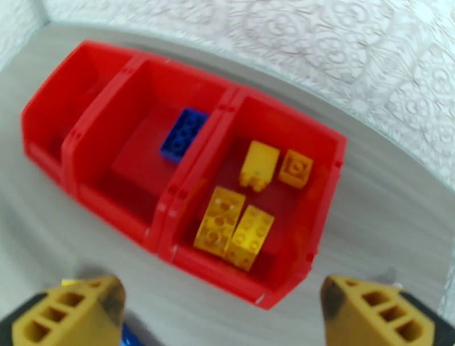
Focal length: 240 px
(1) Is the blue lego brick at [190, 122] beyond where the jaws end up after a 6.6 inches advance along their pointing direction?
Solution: yes
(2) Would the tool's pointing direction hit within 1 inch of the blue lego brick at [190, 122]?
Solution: no
